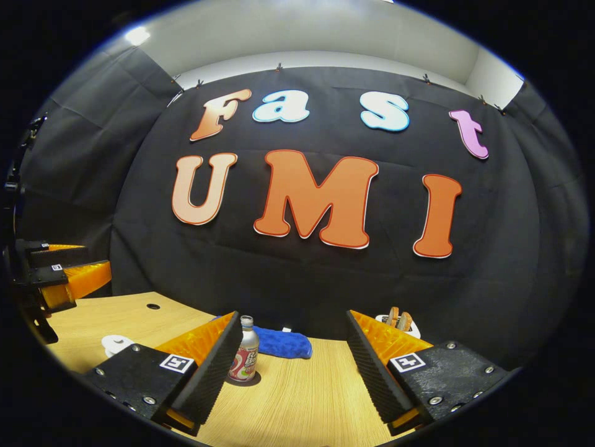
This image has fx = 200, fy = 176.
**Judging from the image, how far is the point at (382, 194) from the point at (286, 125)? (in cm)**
46.1 cm

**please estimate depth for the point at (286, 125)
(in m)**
0.692 m

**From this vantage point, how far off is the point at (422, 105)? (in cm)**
60.3 cm

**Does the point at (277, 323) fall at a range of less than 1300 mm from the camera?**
yes

